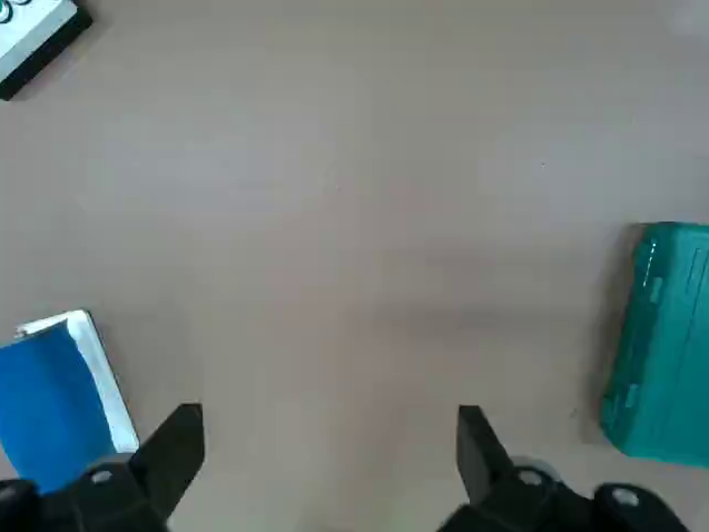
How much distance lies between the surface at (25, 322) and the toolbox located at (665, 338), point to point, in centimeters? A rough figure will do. I get 94 cm.
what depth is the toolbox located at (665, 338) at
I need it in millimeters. I'd estimate 595 mm.
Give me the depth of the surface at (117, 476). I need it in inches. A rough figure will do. Estimated at 4 in.
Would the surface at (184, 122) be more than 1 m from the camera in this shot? nope
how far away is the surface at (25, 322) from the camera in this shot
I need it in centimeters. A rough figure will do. I'd estimate 65 cm.
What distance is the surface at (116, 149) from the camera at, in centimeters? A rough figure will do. 62 cm from the camera.
